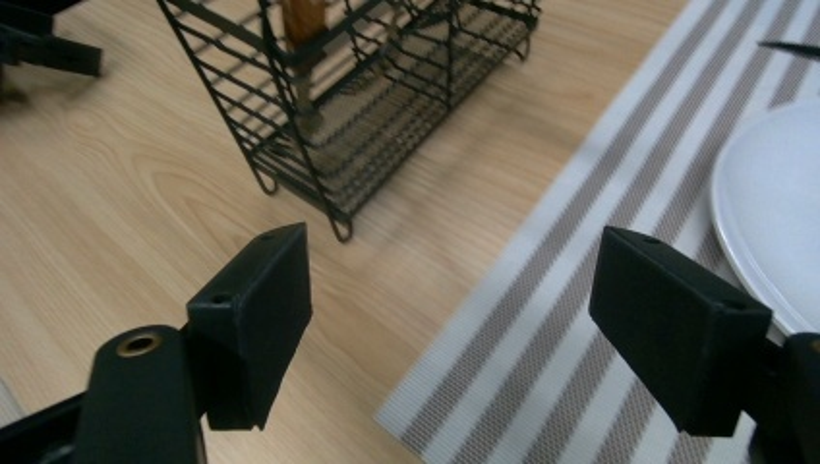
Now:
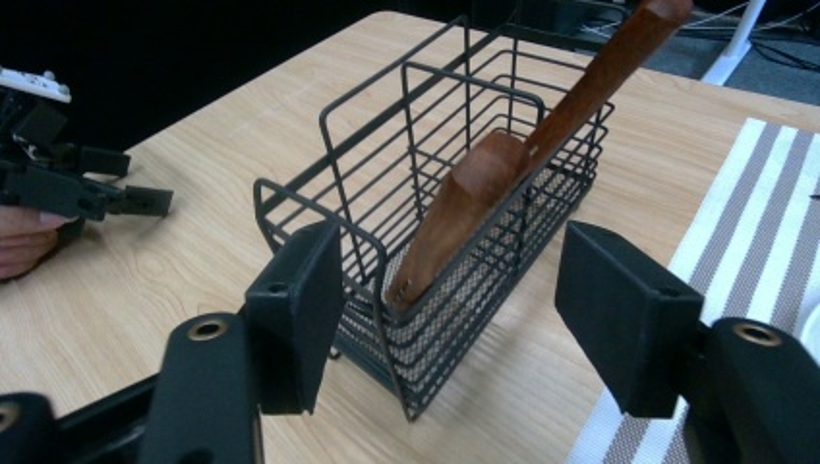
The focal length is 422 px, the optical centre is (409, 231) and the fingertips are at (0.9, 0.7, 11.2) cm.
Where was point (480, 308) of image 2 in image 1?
[402, 138]
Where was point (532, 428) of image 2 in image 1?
[459, 244]
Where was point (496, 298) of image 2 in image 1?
[420, 130]
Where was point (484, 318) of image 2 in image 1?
[407, 147]
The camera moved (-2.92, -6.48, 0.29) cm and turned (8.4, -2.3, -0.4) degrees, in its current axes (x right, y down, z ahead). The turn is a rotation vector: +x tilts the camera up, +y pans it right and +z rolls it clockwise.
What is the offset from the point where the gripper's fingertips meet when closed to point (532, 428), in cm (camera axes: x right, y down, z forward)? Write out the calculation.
Same point in image 1: (459, 244)
Lens distortion: small
With the camera's turn undone = (459, 244) rotated by (-8.4, 2.3, 0.4) degrees = (477, 307)
Parallax in y = 307 - 428 = -121 px
Pixels from centre = 307 - 231 = 76 px
Depth = (focal length * move down - pixels from centre * move ahead) / parallax = (422 * (-6.48) - 76 * 0.29) / (-121) = (-2734.56 - 22.04) / (-121) = -2756.6 / (-121) = 22.8 cm
Right of the camera = (x - centre x) * depth / focal length = (532 - 409) * 22.8 / 422 = 6.6 cm
Down from the camera = (y - centre y) * depth / focal length = (428 - 231) * 22.8 / 422 = 10.6 cm
Offset = (right, down, depth) - fingertips = (6.6, 10.6, 22.8) - (0.9, 0.7, 11.2) = (5.7, 9.9, 11.6) cm
Would the fingertips close on that exact spot? no
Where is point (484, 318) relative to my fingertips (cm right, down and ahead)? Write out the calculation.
Same point in image 1: (407, 147)
Lens distortion: small
With the camera's turn undone = (407, 147) rotated by (-8.4, 2.3, 0.4) degrees = (424, 210)
Parallax in y = 210 - 318 = -108 px
Pixels from centre = 210 - 231 = -21 px
Depth = (focal length * move down - pixels from centre * move ahead) / parallax = (422 * (-6.48) - (-21) * 0.29) / (-108) = (-2734.56 - (-6.09)) / (-108) = -2728.47 / (-108) = 25.3 cm
Right of the camera = (x - centre x) * depth / focal length = (484 - 409) * 25.3 / 422 = 4.5 cm
Down from the camera = (y - centre y) * depth / focal length = (318 - 231) * 25.3 / 422 = 5.2 cm
Offset = (right, down, depth) - fingertips = (4.5, 5.2, 25.3) - (0.9, 0.7, 11.2) = (3.6, 4.5, 14.1) cm
Would the fingertips close on that exact spot? no
